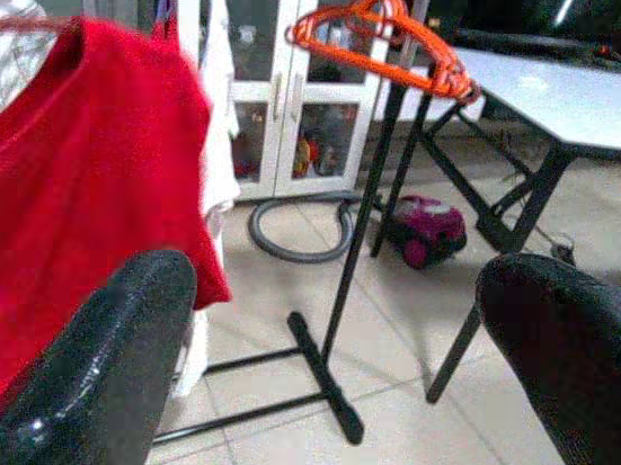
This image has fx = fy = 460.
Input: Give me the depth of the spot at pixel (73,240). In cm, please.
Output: 29.8 cm
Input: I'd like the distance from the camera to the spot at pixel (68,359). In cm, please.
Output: 6.3 cm
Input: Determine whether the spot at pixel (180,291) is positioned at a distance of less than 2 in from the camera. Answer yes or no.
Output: no
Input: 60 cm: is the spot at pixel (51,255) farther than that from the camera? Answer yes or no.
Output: no
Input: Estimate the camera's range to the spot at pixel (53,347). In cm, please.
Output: 6.5 cm
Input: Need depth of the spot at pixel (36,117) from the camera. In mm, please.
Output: 249 mm
